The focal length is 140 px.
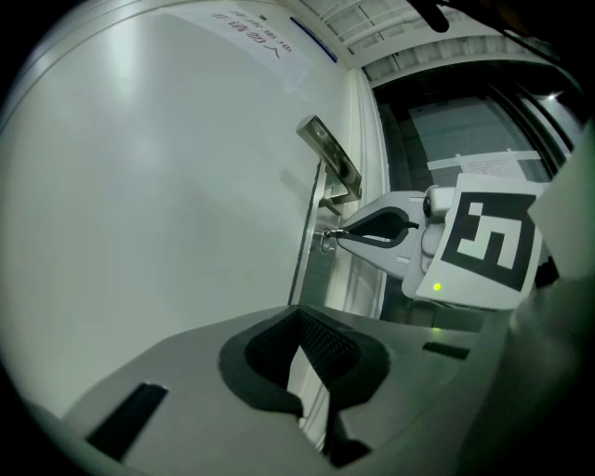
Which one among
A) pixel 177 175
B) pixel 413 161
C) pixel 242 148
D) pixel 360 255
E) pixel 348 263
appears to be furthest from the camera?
pixel 413 161

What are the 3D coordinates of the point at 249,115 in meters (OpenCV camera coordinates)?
(-0.059, -0.146, 0.133)

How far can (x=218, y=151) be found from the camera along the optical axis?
11.3cm

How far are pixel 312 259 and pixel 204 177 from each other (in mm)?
157

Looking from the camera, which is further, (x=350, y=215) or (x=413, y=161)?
(x=413, y=161)

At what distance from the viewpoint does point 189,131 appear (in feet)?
0.301

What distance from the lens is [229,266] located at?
121mm

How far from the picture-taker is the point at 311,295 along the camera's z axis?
0.611 ft

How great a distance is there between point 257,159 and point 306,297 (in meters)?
0.182

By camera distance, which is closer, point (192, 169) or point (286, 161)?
point (192, 169)

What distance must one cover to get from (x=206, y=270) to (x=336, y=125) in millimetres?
370

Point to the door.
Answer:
(166,185)

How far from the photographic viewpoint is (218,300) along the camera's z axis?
112 millimetres

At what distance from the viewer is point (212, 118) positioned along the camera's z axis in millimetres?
105

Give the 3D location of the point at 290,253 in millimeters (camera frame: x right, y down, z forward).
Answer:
(-10, 20, 173)

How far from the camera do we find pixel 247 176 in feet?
0.443

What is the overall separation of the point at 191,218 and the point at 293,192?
0.121 m

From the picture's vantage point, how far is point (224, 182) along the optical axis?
0.119 meters
